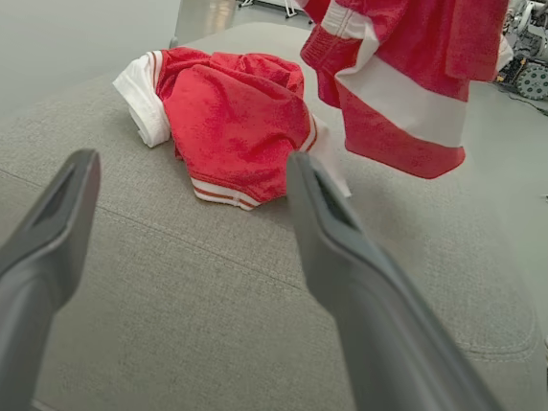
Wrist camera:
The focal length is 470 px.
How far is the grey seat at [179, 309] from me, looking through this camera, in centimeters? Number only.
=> 35.6
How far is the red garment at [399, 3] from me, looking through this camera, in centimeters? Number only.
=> 30.7
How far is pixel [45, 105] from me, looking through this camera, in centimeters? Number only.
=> 45.4
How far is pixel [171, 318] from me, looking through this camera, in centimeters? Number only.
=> 35.8
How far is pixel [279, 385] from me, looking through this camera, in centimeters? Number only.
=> 35.9
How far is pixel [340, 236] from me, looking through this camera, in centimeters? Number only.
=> 8.4
